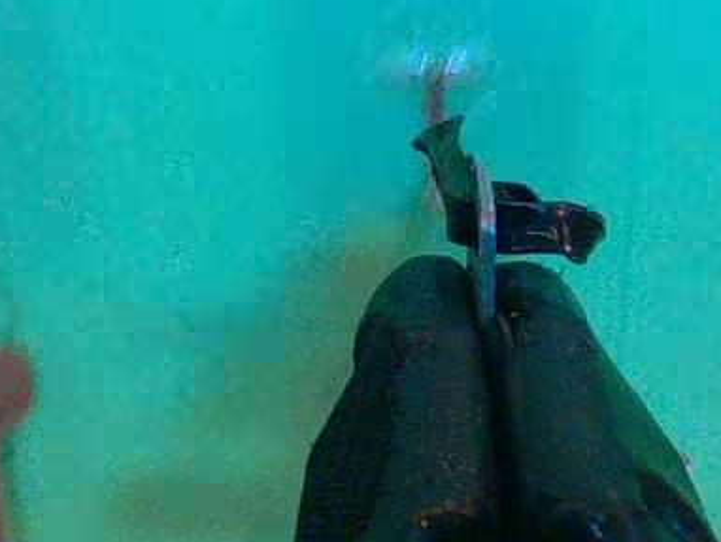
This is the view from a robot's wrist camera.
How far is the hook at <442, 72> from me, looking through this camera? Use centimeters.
Close to 13.3 centimeters.
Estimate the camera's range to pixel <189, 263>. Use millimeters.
Roughly 144 millimeters from the viewpoint.
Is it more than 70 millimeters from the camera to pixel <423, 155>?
Yep
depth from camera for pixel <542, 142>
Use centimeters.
Somewhere near 13.8 centimeters.
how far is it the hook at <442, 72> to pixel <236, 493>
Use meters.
Around 0.092 meters, point to point.
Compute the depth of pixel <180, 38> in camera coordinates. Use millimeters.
Its depth is about 131 millimeters.
